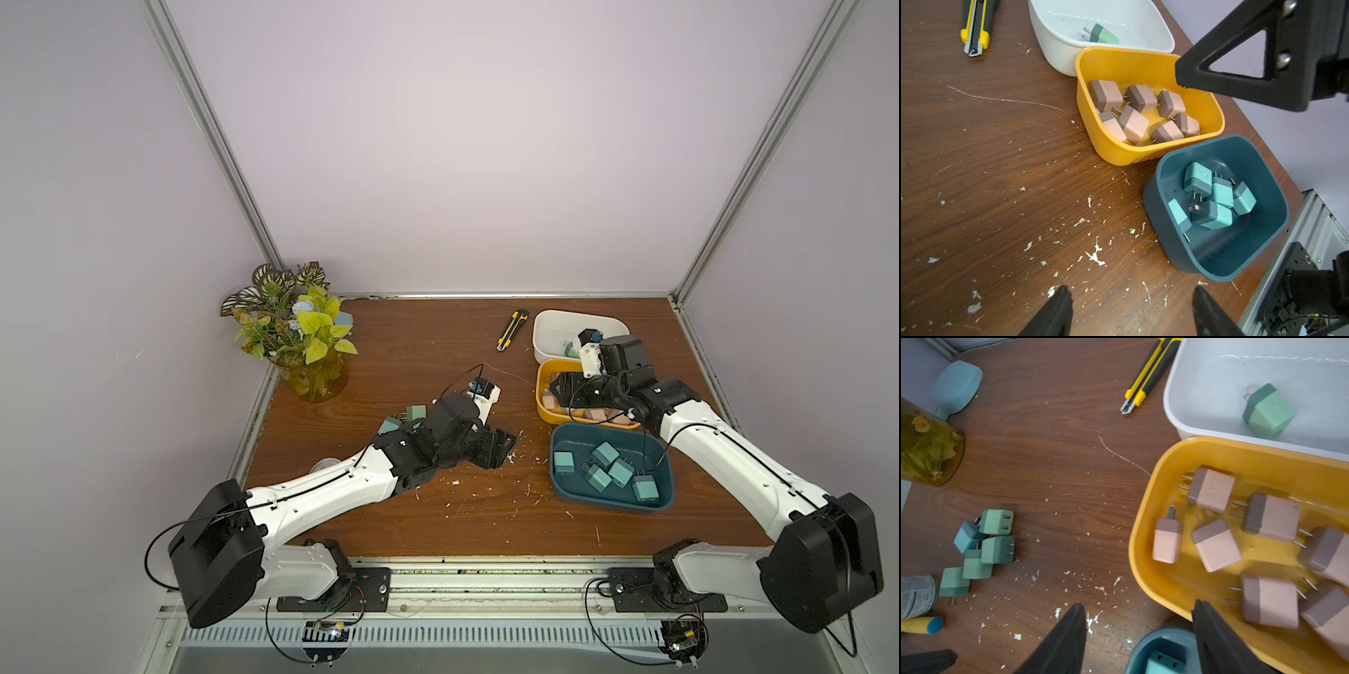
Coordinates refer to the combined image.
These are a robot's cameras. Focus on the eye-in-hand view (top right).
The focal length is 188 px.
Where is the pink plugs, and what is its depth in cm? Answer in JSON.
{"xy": [1133, 128], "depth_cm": 29.4}
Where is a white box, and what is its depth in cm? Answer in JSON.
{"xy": [1058, 52], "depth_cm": 27.4}
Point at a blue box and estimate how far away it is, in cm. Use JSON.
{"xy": [1165, 247], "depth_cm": 25.9}
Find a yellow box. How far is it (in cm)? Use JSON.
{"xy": [1113, 150], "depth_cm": 24.8}
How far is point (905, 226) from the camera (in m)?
0.178
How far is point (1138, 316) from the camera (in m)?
0.230
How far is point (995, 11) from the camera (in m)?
0.303
